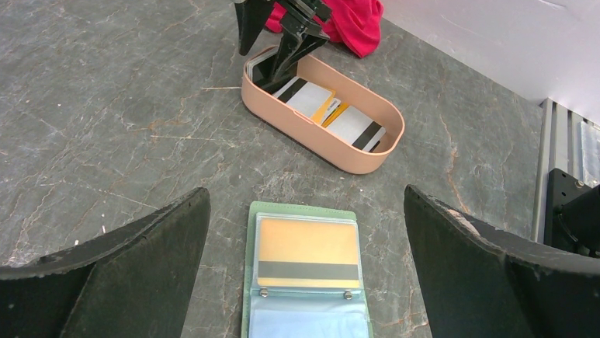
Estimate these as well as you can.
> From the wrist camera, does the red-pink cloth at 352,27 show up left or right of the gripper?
right
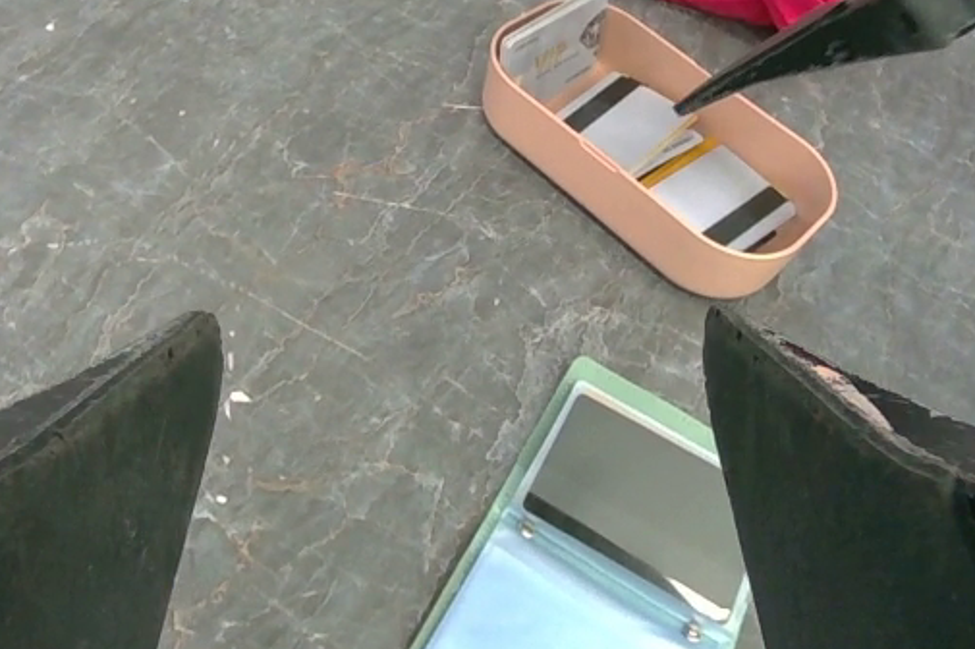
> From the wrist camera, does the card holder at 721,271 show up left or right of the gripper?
right
